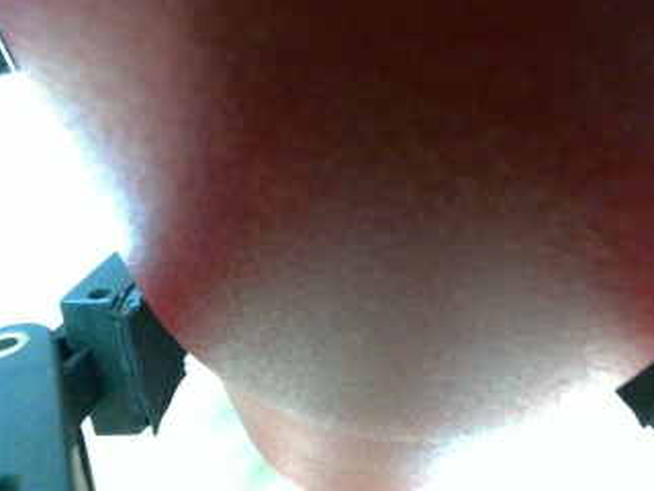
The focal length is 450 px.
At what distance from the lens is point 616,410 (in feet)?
0.62

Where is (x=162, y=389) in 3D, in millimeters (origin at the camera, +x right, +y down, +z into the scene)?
(-30, 26, 83)

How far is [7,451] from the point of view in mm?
53

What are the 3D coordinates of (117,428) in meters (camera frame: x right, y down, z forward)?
(-0.037, 0.032, 0.080)

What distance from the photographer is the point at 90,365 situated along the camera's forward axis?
75 mm

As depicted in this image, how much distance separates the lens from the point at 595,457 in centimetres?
17.6

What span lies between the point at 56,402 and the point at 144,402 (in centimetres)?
2.1

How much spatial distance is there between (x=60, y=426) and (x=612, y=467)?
20.1cm

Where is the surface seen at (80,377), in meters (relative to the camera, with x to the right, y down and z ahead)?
(-0.039, 0.021, 0.072)

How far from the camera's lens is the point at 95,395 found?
3.00 inches

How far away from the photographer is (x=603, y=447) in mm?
178

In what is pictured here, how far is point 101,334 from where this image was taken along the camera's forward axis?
74mm

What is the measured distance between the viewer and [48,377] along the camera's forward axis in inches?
2.48

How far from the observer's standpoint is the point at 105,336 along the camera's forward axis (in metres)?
0.07
